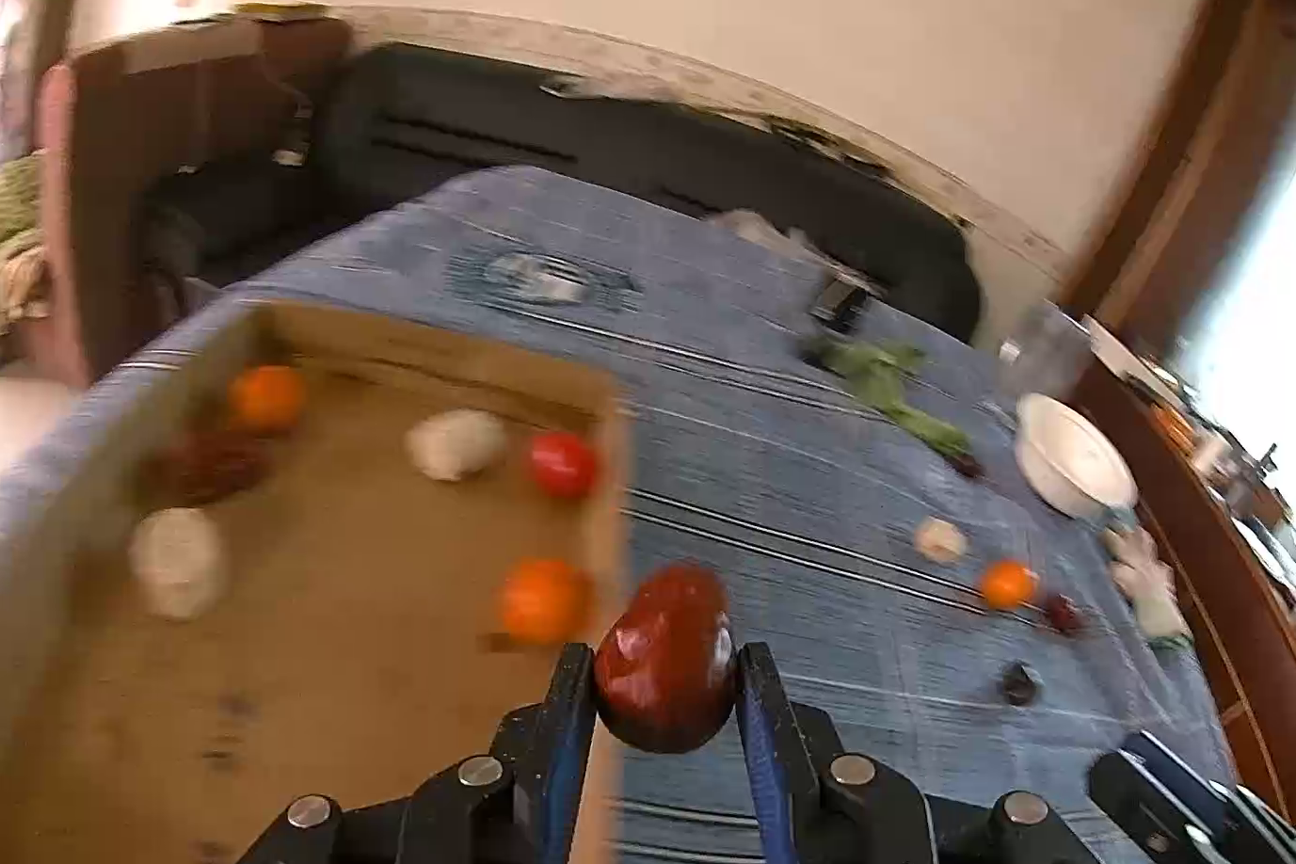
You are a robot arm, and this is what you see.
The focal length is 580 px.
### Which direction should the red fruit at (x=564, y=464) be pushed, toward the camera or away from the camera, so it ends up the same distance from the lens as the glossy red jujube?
toward the camera

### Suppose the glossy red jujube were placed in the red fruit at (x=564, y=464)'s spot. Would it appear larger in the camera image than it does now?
no

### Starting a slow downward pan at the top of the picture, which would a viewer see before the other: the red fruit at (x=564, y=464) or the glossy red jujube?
the red fruit

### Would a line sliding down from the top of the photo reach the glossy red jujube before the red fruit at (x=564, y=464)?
no

